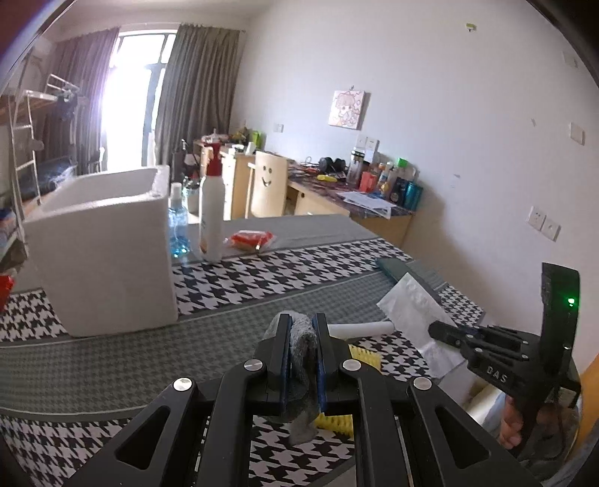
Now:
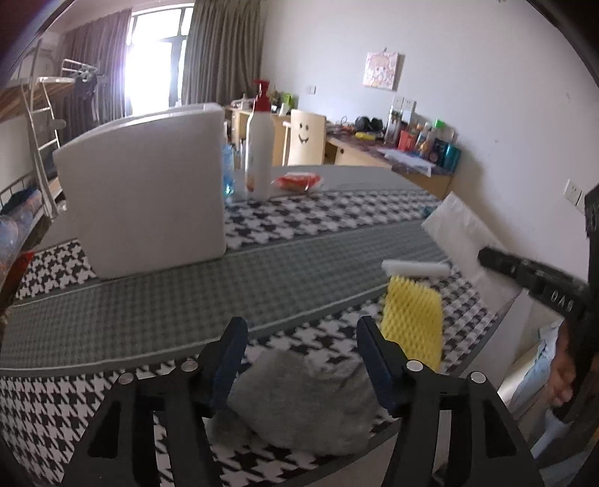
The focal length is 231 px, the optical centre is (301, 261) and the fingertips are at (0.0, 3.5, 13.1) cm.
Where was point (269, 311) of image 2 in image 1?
[214, 378]
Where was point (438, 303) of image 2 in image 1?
[377, 362]
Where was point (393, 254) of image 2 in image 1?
[337, 314]
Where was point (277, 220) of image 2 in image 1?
[226, 284]
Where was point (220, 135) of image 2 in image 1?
[164, 218]
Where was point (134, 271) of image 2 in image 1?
[99, 333]
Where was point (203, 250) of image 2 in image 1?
[157, 318]
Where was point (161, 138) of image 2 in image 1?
[114, 225]
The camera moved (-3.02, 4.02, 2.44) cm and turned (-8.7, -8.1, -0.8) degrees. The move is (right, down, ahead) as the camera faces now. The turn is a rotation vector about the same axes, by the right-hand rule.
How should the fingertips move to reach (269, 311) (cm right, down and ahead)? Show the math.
Match in image 1: (214, 378)
Lens distortion: too large to triangulate
Depth by eye ≈ 20.9 cm
Right of the camera ≈ -2.9 cm
Down from the camera ≈ 4.7 cm
Offset = (right, down, depth) - fingertips = (-2.9, 4.7, 20.9) - (0.0, 3.5, 13.1) = (-2.9, 1.2, 7.8) cm
Between the fingers? no
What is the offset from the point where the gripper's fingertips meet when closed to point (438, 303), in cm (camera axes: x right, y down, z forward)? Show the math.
Match in image 1: (377, 362)
Lens distortion: too large to triangulate
Depth by eye ≈ 22.3 cm
Right of the camera ≈ 15.3 cm
Down from the camera ≈ 4.8 cm
Offset = (right, down, depth) - fingertips = (15.3, 4.8, 22.3) - (0.0, 3.5, 13.1) = (15.3, 1.3, 9.2) cm
Between the fingers? no
